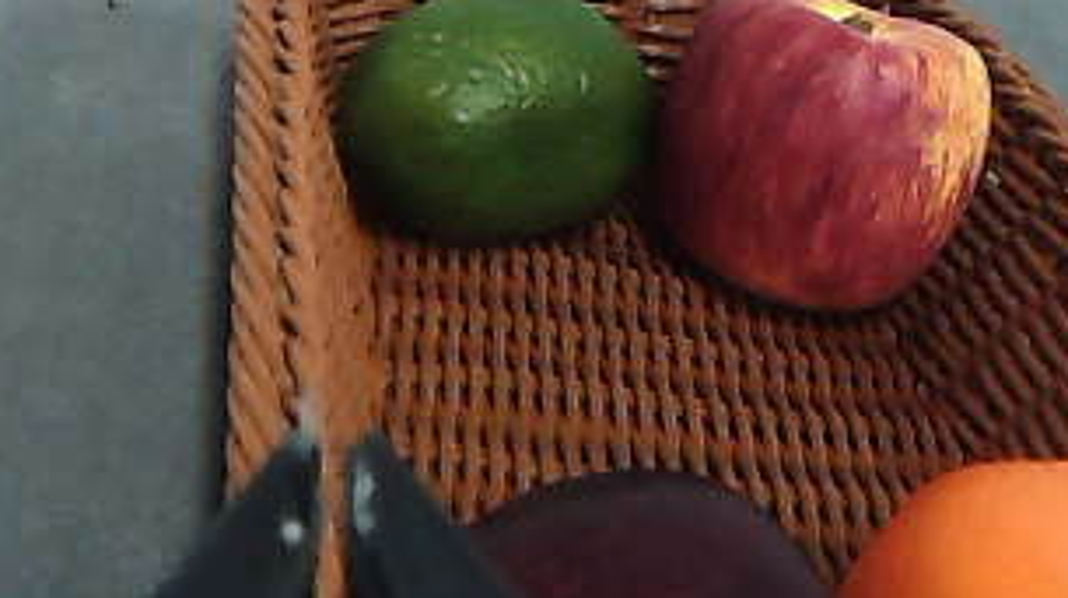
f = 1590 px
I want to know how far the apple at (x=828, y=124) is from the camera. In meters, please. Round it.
0.34 m

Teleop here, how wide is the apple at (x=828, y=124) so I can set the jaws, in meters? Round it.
0.07 m

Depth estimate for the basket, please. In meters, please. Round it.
0.33 m

